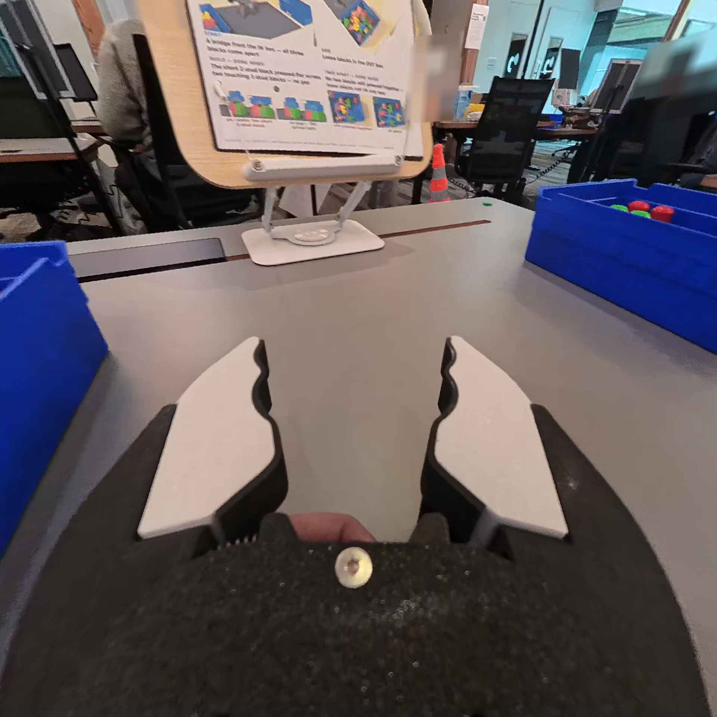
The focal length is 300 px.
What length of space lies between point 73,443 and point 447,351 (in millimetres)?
273

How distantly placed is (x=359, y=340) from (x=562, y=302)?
27.7 centimetres

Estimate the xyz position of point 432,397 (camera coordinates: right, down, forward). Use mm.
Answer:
(64, 34, 262)

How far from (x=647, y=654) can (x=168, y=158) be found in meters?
1.822

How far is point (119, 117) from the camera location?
1.201 meters

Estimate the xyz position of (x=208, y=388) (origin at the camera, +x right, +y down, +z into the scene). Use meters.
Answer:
(-0.046, 0.009, 0.094)

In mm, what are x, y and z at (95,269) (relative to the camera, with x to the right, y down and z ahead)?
(-382, -128, 436)

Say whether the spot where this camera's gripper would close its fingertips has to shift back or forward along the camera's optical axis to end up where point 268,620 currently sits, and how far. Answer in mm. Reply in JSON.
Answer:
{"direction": "back", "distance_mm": 100}

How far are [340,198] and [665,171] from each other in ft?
9.251

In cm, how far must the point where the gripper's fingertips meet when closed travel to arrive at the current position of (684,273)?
38.9

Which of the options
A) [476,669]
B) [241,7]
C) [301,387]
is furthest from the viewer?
[241,7]

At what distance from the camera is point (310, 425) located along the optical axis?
237 millimetres

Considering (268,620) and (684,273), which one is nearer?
(268,620)

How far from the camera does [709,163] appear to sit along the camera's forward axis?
144.6 cm

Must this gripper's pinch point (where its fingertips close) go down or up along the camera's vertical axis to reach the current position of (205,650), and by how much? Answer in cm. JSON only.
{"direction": "down", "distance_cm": 4.9}

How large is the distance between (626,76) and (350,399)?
3531 millimetres

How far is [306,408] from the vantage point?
0.823ft

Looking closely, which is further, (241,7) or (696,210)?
(696,210)

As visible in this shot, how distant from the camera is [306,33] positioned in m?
0.362

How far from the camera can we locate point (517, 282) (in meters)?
0.430

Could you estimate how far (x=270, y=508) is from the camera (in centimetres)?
7.3

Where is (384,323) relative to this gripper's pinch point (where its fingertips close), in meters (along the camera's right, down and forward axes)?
(0.031, -0.031, 0.204)

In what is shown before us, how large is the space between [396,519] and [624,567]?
0.149 metres

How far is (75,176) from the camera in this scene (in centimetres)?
177.4

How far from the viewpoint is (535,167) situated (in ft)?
15.787

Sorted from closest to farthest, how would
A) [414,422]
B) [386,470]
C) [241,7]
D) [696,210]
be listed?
[386,470] < [414,422] < [241,7] < [696,210]

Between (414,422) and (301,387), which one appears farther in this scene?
(301,387)
